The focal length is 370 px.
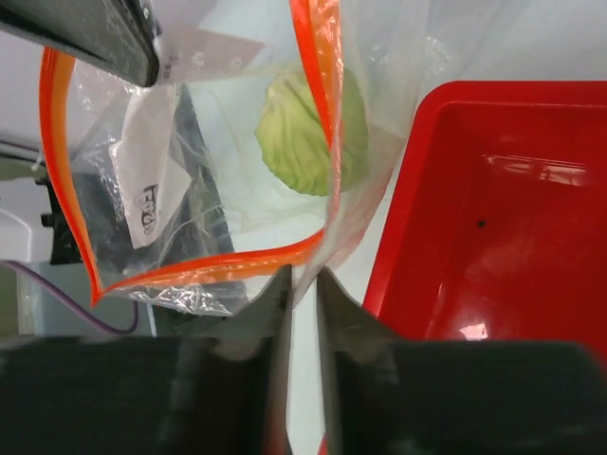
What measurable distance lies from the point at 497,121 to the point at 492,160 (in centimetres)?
5.3

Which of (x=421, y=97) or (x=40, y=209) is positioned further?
(x=40, y=209)

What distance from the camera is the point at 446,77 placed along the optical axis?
286 millimetres

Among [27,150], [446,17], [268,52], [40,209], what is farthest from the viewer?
[27,150]

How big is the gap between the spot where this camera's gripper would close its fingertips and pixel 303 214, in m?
0.210

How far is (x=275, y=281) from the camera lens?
0.404 feet

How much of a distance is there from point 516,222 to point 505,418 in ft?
0.800

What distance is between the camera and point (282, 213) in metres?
0.374

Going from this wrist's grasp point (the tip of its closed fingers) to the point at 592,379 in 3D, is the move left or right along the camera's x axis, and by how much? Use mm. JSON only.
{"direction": "right", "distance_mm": 26}

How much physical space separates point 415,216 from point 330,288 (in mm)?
123

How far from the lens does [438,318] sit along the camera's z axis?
26.3 centimetres

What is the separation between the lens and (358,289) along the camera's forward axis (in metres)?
0.308

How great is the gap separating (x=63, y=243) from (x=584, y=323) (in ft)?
1.341

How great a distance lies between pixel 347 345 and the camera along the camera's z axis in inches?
2.83

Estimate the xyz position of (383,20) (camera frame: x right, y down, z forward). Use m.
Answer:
(0.067, -0.186, 0.326)

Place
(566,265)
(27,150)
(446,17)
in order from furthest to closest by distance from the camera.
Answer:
(27,150) > (446,17) > (566,265)

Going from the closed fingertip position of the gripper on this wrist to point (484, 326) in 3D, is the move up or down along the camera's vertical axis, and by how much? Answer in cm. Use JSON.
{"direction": "down", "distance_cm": 4.7}

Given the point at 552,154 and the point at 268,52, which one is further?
the point at 268,52

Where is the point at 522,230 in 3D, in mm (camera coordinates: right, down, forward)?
(139, 1, 239)

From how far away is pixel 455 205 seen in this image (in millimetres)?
256

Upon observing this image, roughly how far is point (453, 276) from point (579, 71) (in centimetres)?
15.4

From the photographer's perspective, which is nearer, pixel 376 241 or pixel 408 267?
pixel 408 267

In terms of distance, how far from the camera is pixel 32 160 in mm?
642

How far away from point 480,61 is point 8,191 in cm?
40.5

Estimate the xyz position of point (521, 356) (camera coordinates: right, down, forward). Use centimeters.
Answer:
(2.0, 1.2, 3.4)

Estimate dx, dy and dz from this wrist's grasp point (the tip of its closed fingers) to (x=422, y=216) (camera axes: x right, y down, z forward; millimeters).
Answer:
(71, -25, 76)

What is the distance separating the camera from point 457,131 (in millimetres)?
225
